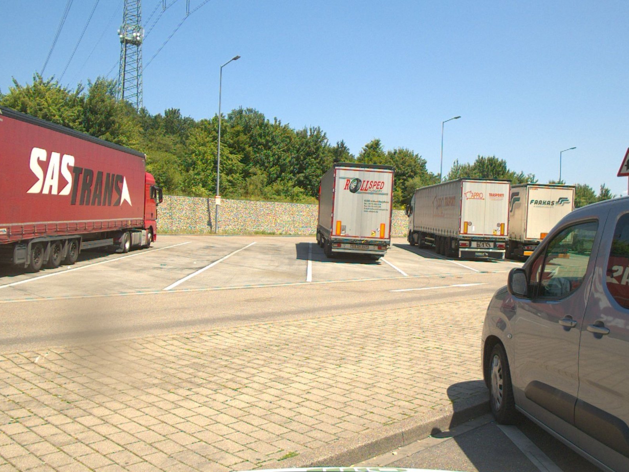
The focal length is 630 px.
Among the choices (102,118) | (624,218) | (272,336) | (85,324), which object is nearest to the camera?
(624,218)

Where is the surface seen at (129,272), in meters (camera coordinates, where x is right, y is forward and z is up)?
(-5.52, 19.06, -1.03)

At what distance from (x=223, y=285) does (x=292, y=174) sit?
136ft

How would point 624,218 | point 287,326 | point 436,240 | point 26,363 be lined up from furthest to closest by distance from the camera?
point 436,240 > point 287,326 > point 26,363 > point 624,218

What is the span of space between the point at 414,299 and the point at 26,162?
10483 millimetres

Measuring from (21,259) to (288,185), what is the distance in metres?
41.6

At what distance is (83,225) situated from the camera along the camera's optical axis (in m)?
20.9

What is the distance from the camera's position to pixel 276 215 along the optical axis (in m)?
53.3

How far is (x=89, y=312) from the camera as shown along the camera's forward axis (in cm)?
1107

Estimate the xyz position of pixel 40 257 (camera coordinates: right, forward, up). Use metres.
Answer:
(-7.69, 17.94, -0.58)

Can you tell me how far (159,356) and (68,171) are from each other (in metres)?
14.2

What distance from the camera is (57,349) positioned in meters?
6.89

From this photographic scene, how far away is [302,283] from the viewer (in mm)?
18489

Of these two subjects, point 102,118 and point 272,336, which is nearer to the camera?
point 272,336

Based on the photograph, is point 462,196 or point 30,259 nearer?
point 30,259

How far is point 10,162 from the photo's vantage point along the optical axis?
15.2 meters

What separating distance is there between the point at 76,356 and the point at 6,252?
441 inches

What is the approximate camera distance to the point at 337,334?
8503 mm

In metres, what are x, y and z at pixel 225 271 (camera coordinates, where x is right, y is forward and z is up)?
(-2.90, 20.83, -1.11)

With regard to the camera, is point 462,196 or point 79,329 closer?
point 79,329

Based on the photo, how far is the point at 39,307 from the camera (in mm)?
11752

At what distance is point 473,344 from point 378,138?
206 ft

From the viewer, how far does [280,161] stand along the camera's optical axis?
57.4 meters
